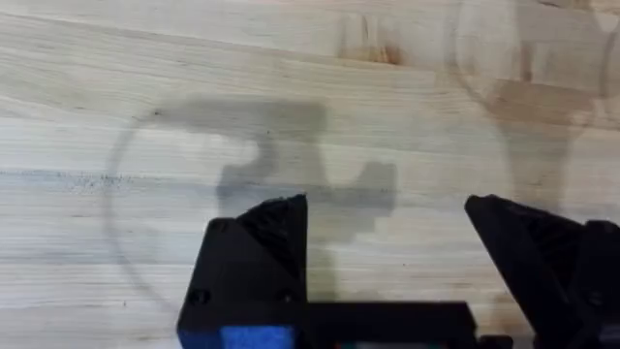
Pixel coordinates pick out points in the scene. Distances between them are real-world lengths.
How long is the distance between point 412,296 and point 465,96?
0.797 ft

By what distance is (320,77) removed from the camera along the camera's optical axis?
1.220 ft

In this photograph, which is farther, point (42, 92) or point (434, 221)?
point (434, 221)

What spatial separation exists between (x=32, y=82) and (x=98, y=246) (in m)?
0.165

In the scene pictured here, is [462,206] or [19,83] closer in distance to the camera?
[19,83]

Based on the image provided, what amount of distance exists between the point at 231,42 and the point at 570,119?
41.2cm

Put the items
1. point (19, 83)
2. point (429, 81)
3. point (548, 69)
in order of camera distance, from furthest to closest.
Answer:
point (548, 69) > point (429, 81) > point (19, 83)

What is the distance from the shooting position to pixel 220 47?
35.1 centimetres

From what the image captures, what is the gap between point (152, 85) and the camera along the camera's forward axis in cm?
34.4

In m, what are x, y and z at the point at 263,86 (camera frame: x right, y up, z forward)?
(-0.045, 0.094, 0.363)

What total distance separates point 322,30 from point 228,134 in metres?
0.145

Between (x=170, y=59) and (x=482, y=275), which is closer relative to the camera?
(x=170, y=59)

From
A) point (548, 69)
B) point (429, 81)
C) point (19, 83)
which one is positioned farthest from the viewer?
point (548, 69)

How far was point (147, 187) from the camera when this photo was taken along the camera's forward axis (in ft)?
1.163

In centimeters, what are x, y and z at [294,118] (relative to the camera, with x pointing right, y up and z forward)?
(-1.4, 6.3, 37.2)

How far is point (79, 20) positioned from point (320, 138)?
9.92 inches

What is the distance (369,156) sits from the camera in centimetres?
39.3

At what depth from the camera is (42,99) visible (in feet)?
1.075

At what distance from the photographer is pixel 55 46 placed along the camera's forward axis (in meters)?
0.324

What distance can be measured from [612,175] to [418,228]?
0.273 metres

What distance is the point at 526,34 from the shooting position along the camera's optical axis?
1.342ft

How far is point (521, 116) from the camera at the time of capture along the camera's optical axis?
42.1 centimetres

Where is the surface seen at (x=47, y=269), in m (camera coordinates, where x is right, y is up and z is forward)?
(-0.255, -0.089, 0.347)
